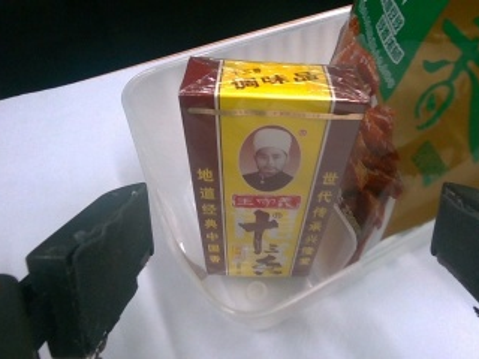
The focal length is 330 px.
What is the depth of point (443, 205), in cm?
8.5
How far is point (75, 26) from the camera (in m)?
0.966
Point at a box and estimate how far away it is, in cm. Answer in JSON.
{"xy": [273, 114], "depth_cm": 10.4}
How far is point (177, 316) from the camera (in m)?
0.189
